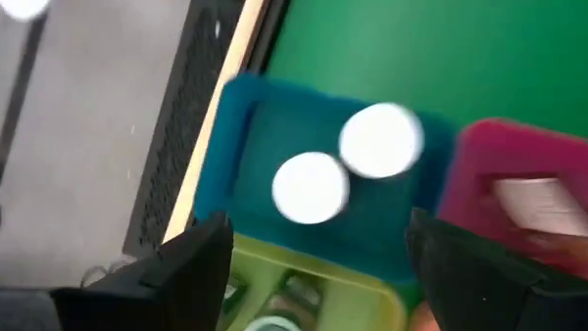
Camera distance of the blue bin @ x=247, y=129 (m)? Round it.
0.30
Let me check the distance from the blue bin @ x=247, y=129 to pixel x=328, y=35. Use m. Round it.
0.12
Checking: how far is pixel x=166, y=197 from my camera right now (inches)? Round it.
13
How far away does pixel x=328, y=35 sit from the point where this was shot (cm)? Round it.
30
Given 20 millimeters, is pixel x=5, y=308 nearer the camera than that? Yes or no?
No.
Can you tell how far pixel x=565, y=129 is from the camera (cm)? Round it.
27
